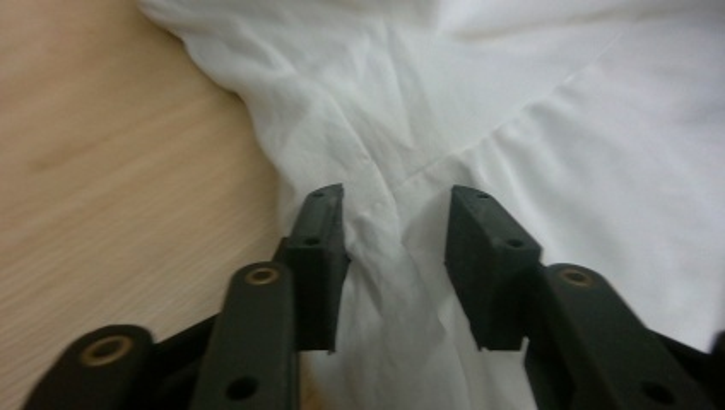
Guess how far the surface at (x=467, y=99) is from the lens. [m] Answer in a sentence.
From the viewpoint of this photo, the surface at (x=467, y=99) is 0.169 meters away.
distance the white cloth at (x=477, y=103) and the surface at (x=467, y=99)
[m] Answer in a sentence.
The direct distance between the white cloth at (x=477, y=103) and the surface at (x=467, y=99) works out to 0.005 meters.
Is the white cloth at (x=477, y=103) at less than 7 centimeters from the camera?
no
